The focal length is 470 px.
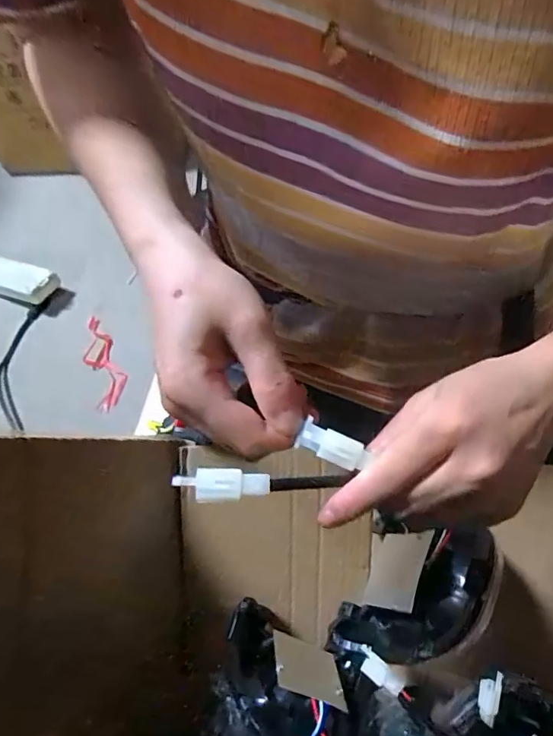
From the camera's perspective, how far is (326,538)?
409 mm

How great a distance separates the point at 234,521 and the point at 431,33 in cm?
34.3

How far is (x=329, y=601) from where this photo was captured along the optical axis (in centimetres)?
40.8

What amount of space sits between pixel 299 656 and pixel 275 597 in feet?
0.226

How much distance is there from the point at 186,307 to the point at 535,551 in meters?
0.322

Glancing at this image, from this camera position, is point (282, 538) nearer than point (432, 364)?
No

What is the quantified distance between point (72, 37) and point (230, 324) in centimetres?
17.7

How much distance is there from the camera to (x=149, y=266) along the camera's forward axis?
227 mm

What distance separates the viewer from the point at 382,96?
20.3cm

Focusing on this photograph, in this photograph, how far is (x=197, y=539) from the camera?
39.5 centimetres

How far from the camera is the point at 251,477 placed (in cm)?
19.4

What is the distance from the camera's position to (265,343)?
203mm

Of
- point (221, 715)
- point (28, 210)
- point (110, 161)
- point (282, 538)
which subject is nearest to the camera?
point (110, 161)

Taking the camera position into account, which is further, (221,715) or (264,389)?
(221,715)

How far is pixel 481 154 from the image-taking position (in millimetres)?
192

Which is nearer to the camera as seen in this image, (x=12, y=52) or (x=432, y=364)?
(x=432, y=364)

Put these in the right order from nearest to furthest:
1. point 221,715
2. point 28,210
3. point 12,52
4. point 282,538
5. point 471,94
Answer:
point 471,94
point 221,715
point 282,538
point 12,52
point 28,210

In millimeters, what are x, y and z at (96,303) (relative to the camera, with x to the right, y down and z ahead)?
(-367, -110, 1139)

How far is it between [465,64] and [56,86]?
0.213 m

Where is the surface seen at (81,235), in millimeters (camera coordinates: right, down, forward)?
(-460, -293, 1360)

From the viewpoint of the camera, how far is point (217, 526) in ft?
1.306

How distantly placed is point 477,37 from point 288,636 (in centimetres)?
43.9

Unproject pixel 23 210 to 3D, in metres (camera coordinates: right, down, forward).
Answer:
(-0.592, -0.346, 1.379)
